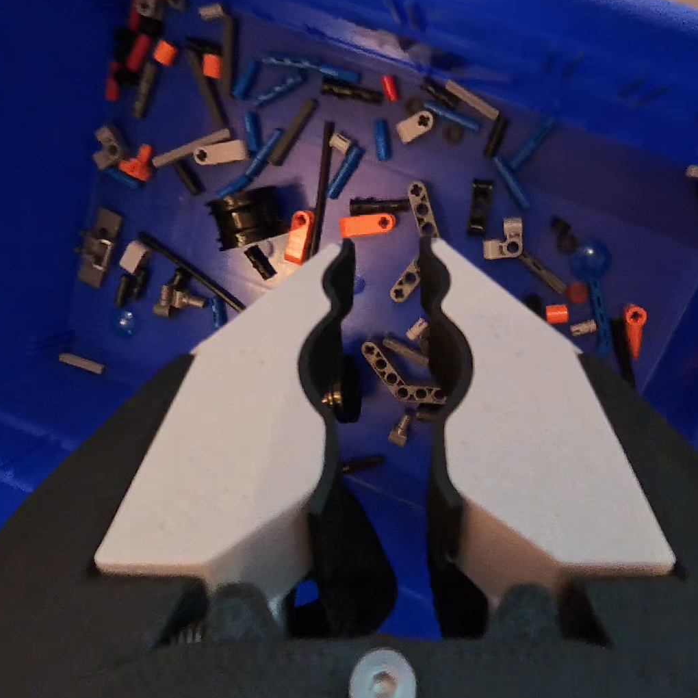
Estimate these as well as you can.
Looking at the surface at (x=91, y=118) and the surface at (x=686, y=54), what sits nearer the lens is the surface at (x=686, y=54).
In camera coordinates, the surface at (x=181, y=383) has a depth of 0.091 metres.
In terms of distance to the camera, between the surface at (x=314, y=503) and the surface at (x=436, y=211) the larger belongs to the surface at (x=436, y=211).
